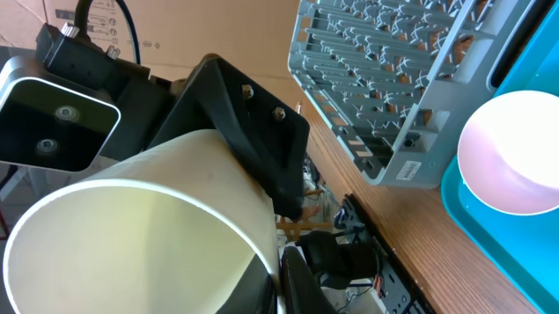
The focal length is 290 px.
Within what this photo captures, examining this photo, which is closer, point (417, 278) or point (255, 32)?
point (417, 278)

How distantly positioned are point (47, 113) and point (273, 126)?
3.89 inches

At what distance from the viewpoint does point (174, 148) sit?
0.093 m

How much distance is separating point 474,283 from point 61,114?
0.454 meters

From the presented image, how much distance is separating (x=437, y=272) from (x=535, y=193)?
0.185 m

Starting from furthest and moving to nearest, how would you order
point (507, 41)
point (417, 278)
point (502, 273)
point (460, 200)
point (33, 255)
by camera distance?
1. point (417, 278)
2. point (460, 200)
3. point (502, 273)
4. point (507, 41)
5. point (33, 255)

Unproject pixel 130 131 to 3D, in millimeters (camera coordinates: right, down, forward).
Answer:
(-84, -14, 159)

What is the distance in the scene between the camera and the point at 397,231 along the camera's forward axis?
19.35 inches

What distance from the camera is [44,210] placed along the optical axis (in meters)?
0.075

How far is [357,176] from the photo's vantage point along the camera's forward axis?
60.8 cm

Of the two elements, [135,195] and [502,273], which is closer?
[135,195]

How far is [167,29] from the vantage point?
774 millimetres

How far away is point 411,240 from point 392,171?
158 mm

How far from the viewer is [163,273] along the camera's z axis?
11.7 cm

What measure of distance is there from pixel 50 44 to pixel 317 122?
27.91 inches

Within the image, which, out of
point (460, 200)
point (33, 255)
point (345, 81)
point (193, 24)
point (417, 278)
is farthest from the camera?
point (193, 24)

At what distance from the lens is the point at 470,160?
328mm

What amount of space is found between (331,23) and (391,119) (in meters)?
0.298

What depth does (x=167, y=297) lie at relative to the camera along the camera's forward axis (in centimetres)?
11.2

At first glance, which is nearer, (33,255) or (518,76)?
(33,255)

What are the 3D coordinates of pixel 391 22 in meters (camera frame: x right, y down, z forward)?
(0.198, -0.239, 0.504)

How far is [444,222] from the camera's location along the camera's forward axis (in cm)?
40.4

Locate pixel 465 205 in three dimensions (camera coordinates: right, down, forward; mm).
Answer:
(242, 63, 371)
